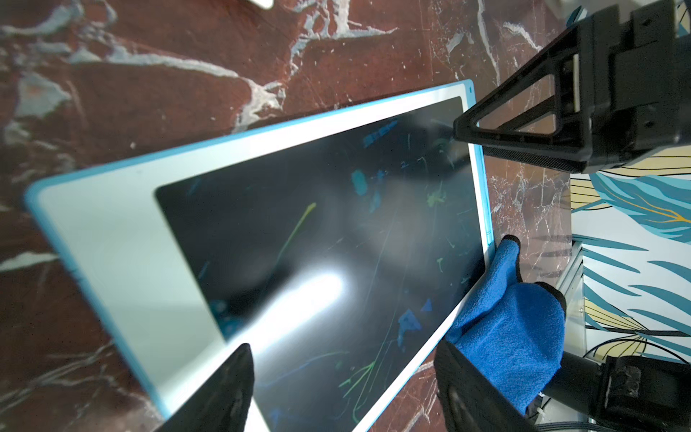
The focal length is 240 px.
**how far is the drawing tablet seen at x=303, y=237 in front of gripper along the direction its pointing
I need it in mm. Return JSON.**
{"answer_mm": 51}

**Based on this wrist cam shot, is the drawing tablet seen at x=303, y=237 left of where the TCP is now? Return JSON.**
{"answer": true}

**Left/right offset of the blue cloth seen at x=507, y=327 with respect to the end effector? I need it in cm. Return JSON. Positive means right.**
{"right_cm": 15.2}

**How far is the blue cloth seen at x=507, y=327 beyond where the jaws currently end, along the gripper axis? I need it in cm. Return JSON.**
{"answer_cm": 9.6}

